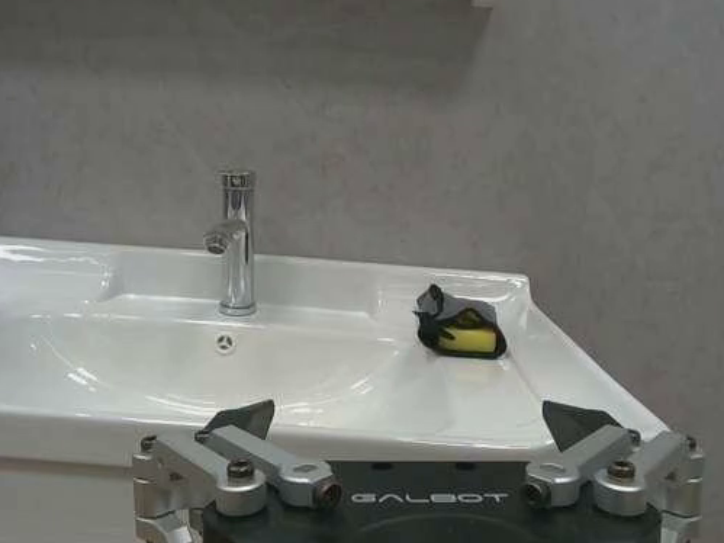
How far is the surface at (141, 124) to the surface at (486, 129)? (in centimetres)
Around 49 cm, point to point.

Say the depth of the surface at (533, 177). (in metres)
Somewhere near 0.81 m.

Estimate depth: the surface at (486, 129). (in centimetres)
Maybe 80 cm.

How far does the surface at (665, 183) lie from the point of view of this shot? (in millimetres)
Close to 803 mm.

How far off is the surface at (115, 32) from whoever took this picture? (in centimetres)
79 cm from the camera.

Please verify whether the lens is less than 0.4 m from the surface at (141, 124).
No.

